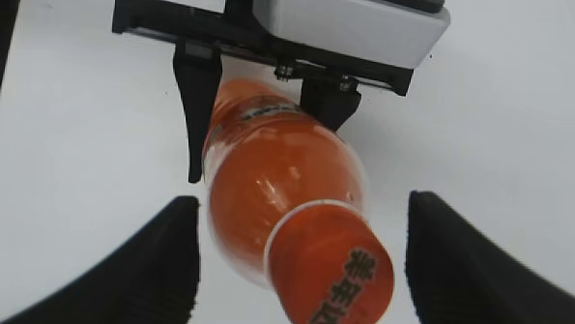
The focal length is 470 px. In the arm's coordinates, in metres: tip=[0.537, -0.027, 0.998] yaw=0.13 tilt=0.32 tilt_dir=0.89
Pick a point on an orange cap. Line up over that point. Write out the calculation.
Orange cap: at (334, 285)
Going straight down, the gripper lands at: (306, 231)
Offset right in the picture ≈ 0.005 m
Offset up in the picture ≈ -0.010 m
Picture right, in the arm's axes = (cos(yaw), sin(yaw)) = (cos(0.13), sin(0.13)) = (0.992, 0.130)
Picture up, in the arm's axes = (-sin(yaw), cos(yaw)) = (-0.130, 0.992)
Move = offset right × picture right + offset up × picture up = 0.005 × (0.992, 0.130) + (-0.010) × (-0.130, 0.992) = (0.006, -0.009) m
Target = tip + move = (0.537, -0.027) + (0.006, -0.009) = (0.543, -0.036) m
Distance to move = √(0.006² + (-0.009)²) = 0.011 m
Already lined up (within 0.02 m)? 0.011 < 0.02, so yes
